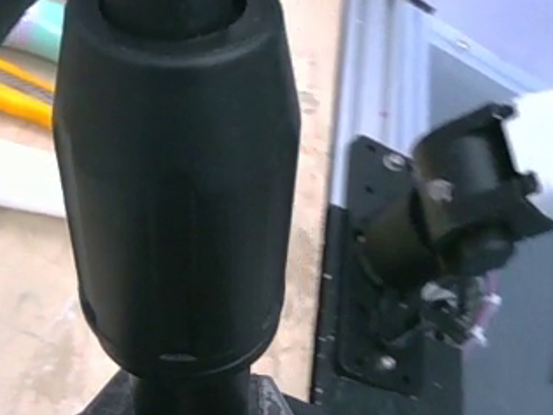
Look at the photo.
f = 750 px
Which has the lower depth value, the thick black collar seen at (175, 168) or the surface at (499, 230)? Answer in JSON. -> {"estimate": "thick black collar seen at (175, 168)"}
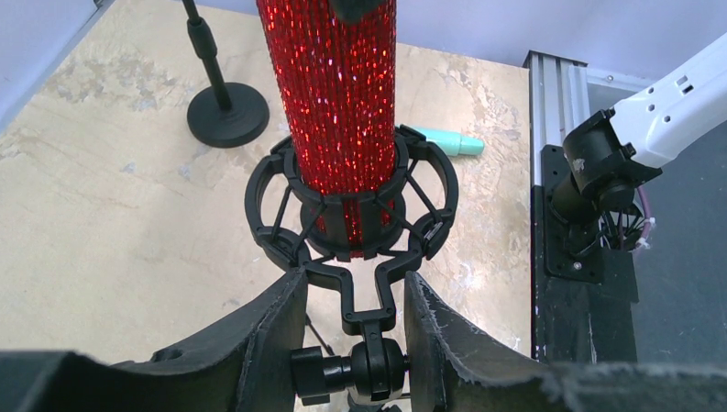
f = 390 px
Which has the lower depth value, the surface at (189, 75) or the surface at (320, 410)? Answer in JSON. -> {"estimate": "surface at (320, 410)"}
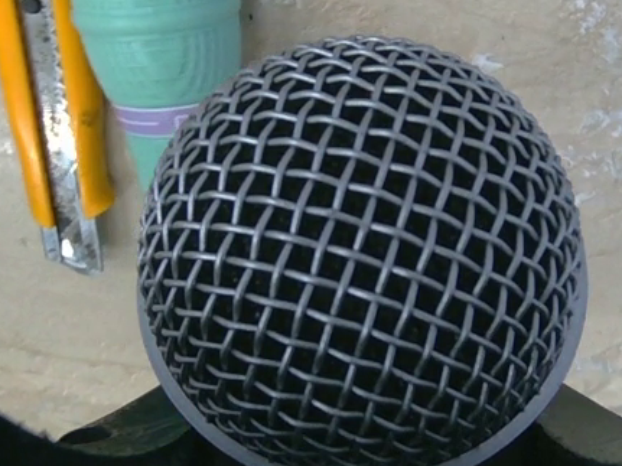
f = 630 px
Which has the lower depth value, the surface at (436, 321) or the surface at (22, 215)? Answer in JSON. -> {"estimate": "surface at (436, 321)"}
